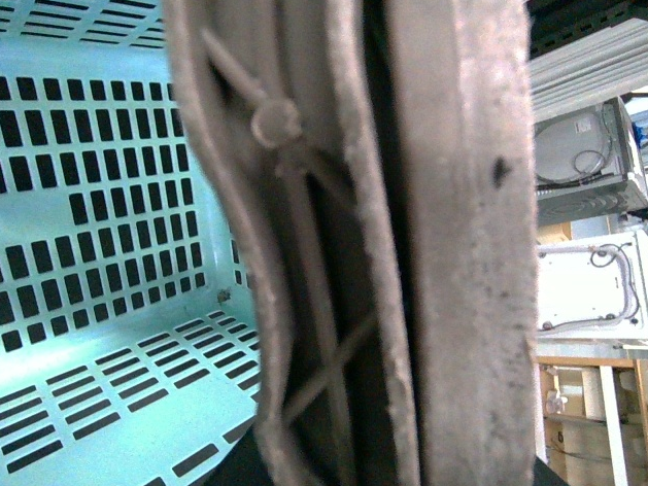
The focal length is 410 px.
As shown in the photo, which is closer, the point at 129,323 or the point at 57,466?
the point at 57,466

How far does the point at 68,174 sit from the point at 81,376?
0.135m

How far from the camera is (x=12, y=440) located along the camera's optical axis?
0.739ft

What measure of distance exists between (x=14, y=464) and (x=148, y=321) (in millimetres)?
122

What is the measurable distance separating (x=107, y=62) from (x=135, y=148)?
5.6 centimetres

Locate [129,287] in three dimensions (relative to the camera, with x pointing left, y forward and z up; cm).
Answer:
(14.4, 30.2, -3.3)

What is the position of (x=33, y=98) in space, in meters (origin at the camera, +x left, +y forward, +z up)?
(0.173, 0.244, 0.086)

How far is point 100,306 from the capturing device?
0.955 ft

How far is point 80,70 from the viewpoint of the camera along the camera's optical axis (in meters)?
0.254

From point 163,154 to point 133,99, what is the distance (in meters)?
0.042

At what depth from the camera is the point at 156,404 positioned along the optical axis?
247 mm

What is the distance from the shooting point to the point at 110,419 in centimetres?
23.8

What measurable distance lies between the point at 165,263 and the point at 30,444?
0.459ft

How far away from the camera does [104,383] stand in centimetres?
26.8

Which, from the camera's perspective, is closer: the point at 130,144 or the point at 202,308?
the point at 130,144

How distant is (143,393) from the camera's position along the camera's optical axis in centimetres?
25.7

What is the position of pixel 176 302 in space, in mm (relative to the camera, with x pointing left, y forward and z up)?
(118, 329, -48)

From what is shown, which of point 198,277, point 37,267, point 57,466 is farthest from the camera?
point 198,277

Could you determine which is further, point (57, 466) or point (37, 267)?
point (37, 267)

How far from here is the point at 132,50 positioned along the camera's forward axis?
259mm

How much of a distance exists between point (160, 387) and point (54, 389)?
7.1cm

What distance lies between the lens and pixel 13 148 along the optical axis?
24.2 centimetres

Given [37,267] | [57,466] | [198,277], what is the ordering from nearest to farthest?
1. [57,466]
2. [37,267]
3. [198,277]
